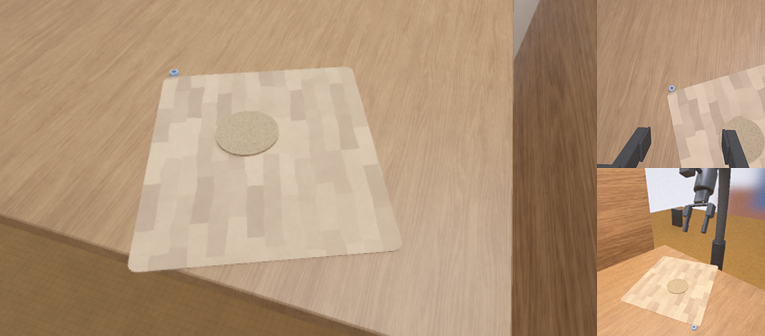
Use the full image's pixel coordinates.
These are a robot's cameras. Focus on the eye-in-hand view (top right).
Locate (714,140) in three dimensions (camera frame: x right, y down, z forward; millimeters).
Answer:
(72, 121, 386)

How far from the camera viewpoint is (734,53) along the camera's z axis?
44.8 centimetres

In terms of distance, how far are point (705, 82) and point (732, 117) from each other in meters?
0.10

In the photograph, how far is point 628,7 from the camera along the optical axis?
0.58 m

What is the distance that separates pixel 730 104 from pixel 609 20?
44.7 centimetres

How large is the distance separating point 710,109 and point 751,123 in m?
0.09

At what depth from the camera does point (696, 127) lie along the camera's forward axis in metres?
0.40

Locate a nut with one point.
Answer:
[671,87]

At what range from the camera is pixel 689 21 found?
0.51 meters

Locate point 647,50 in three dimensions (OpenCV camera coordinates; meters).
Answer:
(-0.092, -0.091, 0.511)

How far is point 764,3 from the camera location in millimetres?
477

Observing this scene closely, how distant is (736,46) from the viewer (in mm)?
453

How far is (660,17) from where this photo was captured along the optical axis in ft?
1.77

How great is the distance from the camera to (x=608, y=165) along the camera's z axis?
0.11m

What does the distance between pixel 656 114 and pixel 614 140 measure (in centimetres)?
11.5

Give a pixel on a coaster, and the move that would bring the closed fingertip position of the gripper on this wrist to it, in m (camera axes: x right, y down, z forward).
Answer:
(747, 137), offset (0.131, 0.065, 0.211)
